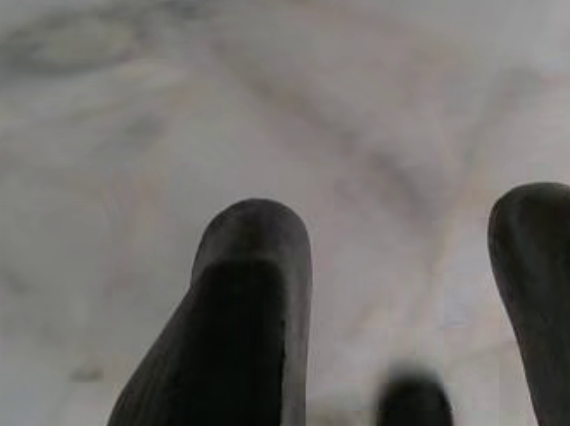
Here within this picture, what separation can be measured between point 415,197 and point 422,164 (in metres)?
0.032

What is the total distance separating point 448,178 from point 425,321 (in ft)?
0.450

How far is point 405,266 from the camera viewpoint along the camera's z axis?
25.70 inches

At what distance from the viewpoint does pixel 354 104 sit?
69.2 cm

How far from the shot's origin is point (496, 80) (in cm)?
66.0

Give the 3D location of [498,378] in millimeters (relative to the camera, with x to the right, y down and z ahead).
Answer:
(195, 152, 619)

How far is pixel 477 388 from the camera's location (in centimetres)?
62.1

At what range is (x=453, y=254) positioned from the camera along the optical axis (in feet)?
2.113

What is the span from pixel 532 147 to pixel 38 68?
1.870 feet

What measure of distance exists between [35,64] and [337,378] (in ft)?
1.692

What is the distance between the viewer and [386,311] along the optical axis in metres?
0.651

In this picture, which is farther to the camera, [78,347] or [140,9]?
[140,9]

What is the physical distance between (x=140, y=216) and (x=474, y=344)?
362mm

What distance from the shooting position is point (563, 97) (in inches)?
25.26

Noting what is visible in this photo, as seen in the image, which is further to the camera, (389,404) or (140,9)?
(140,9)

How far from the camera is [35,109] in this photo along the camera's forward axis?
837mm

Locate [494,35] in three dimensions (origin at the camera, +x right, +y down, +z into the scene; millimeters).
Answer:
(204, -172, 669)

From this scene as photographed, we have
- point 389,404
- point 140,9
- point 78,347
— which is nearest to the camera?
point 389,404

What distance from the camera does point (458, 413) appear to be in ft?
2.043

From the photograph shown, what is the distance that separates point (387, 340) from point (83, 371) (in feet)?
1.017

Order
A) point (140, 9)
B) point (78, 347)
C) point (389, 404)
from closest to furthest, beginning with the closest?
point (389, 404)
point (78, 347)
point (140, 9)

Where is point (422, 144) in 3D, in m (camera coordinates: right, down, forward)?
(0.133, -0.066, 0.667)
